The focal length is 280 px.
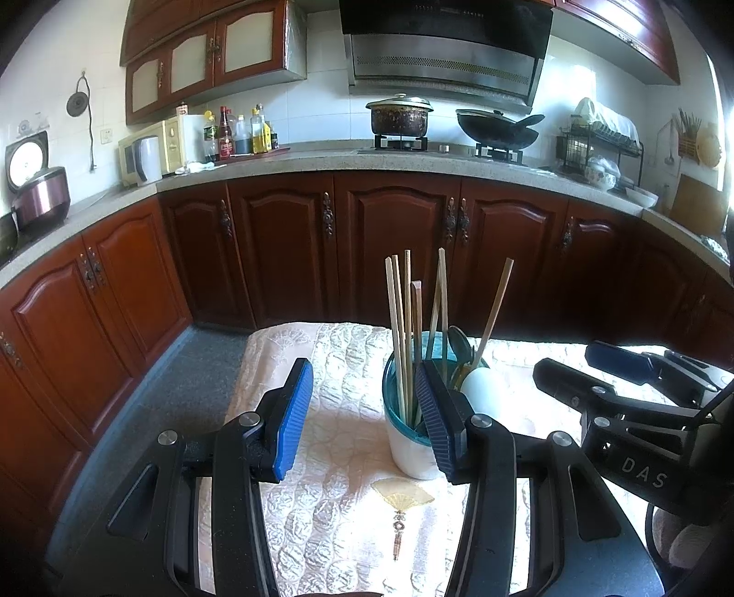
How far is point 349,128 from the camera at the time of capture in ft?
3.920

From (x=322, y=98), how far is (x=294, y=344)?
4.170 feet

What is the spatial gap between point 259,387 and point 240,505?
353 millimetres

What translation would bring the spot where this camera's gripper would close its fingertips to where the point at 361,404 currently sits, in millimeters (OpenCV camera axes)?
(-1, 103, 232)

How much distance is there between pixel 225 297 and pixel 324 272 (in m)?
0.486

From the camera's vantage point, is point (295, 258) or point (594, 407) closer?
point (594, 407)

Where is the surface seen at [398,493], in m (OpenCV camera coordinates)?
(0.040, 0.219, 0.267)

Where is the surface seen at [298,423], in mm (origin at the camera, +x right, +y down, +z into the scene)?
(-23, 43, 91)

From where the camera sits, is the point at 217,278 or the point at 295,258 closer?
the point at 295,258

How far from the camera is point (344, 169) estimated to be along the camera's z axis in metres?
0.803

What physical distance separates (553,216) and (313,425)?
93.4 centimetres

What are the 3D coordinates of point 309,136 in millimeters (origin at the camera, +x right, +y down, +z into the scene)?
(-266, -826, 1237)

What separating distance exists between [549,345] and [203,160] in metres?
1.465

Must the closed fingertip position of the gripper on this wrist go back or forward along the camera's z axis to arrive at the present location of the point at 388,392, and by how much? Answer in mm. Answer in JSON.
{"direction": "forward", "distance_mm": 131}

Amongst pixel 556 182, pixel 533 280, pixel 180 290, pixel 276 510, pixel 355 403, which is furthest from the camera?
pixel 180 290

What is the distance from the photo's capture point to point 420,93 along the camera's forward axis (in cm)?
104.5

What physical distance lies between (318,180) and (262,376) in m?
0.662

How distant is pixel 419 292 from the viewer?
27.7 cm

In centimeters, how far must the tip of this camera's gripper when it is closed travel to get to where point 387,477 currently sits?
23.1

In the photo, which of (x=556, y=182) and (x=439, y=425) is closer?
(x=439, y=425)

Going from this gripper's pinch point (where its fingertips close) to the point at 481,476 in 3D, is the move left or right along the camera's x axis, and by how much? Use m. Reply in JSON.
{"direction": "right", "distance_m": 0.028}

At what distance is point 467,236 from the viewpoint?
863 mm

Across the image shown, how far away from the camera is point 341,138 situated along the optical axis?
122.6cm

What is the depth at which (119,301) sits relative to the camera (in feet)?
2.562

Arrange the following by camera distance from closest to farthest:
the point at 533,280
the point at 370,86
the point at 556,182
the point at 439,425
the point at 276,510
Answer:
the point at 439,425
the point at 276,510
the point at 556,182
the point at 533,280
the point at 370,86

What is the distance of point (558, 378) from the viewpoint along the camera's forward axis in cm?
11.5

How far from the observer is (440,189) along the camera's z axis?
0.796 metres
